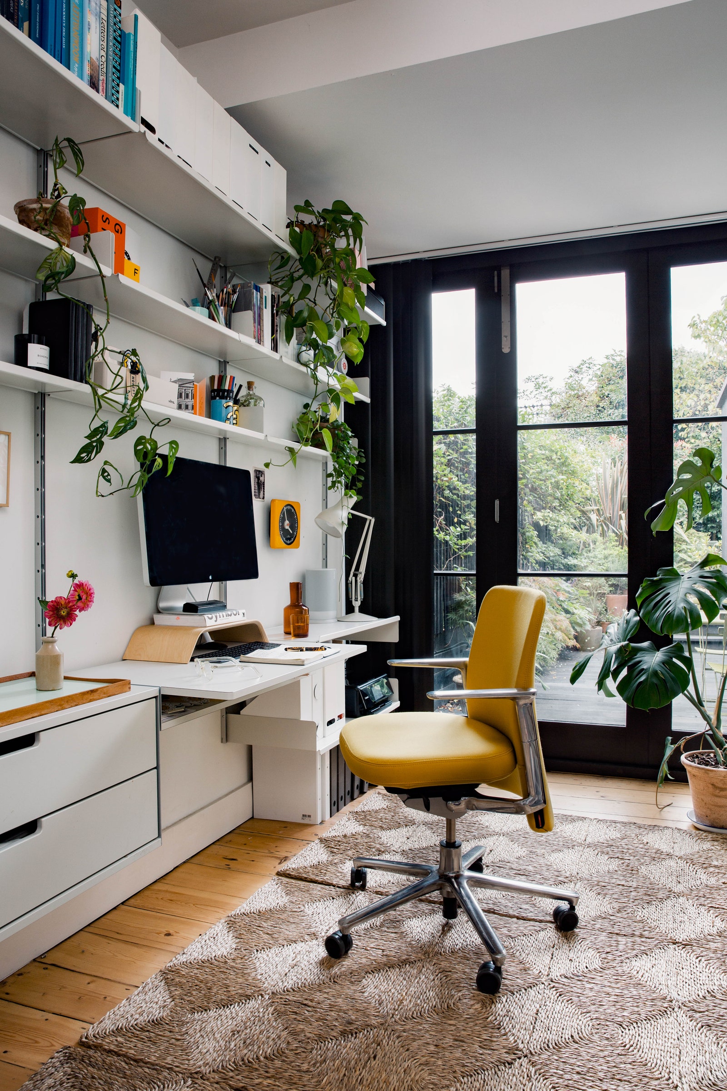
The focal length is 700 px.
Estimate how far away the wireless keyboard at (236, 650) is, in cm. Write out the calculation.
Endpoints: (194, 650), (275, 647)
Real size ≈ 28.4 cm
Size in the image = sqrt((275 - 194)^2 + (650 - 647)^2) = 81 px
Depth = focal length * real size / size in the image = 700 * 28.4 / 81 = 245.4 cm
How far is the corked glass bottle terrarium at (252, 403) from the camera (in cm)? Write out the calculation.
Endpoints: (251, 380), (251, 430)
Real size ≈ 19.5 cm
Size in the image = 430 - 380 = 50 px
Depth = focal length * real size / size in the image = 700 * 19.5 / 50 = 273.0 cm
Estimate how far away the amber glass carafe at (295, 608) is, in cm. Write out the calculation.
Endpoints: (293, 581), (293, 633)
Real size ≈ 22.5 cm
Size in the image = 633 - 581 = 52 px
Depth = focal length * real size / size in the image = 700 * 22.5 / 52 = 302.9 cm
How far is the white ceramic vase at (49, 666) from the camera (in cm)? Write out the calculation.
Endpoints: (49, 636), (49, 690)
Real size ≈ 13.2 cm
Size in the image = 690 - 636 = 54 px
Depth = focal length * real size / size in the image = 700 * 13.2 / 54 = 171.1 cm
